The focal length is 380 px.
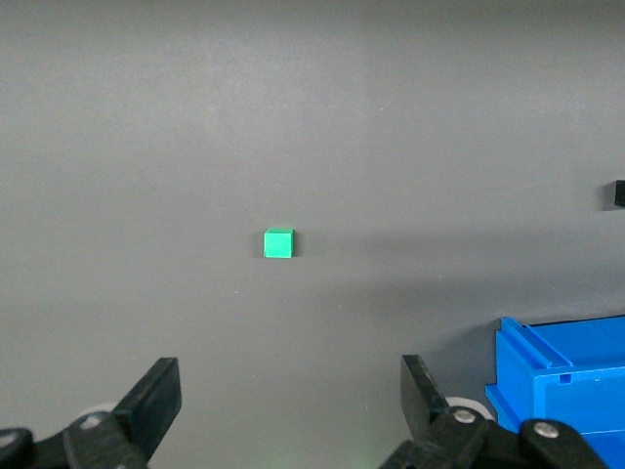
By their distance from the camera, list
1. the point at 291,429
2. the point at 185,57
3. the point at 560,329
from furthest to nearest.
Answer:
the point at 291,429 > the point at 560,329 > the point at 185,57

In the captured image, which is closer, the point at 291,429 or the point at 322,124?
the point at 322,124

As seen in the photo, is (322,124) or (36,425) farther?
(36,425)

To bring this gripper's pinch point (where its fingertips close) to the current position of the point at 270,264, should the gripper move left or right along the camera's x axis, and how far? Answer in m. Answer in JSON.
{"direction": "left", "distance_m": 0.058}

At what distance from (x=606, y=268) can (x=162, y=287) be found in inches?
26.35

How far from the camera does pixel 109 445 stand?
0.304 ft

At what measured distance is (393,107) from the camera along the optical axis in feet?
1.693

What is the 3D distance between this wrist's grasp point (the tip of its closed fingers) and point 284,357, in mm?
458

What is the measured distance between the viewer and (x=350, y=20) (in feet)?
1.618

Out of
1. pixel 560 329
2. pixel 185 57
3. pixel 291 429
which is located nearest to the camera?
pixel 185 57

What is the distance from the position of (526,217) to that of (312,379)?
0.409 meters

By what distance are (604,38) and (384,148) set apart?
0.314 metres

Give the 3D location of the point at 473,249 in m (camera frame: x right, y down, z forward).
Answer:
(0.232, 0.016, 0.556)

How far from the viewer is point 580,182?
0.531m

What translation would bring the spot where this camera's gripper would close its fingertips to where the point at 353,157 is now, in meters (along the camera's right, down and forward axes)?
(0.063, -0.176, 0.368)

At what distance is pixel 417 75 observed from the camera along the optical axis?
506 millimetres

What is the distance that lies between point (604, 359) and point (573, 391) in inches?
5.90

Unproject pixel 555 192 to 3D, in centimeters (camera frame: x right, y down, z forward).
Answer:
(34.1, -6.5, 53.5)

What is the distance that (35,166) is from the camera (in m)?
0.545

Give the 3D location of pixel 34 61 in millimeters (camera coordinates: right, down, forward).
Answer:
(-384, -243, 513)

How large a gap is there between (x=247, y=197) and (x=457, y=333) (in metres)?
0.381

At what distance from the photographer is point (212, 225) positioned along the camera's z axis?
0.561 m

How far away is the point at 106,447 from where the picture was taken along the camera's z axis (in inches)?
3.61

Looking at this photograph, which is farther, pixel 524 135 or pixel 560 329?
pixel 560 329

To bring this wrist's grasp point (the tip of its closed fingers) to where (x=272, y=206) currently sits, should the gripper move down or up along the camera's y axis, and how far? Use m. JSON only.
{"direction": "up", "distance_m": 0.109}

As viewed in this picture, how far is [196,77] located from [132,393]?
487 mm

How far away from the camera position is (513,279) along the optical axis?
56.4cm
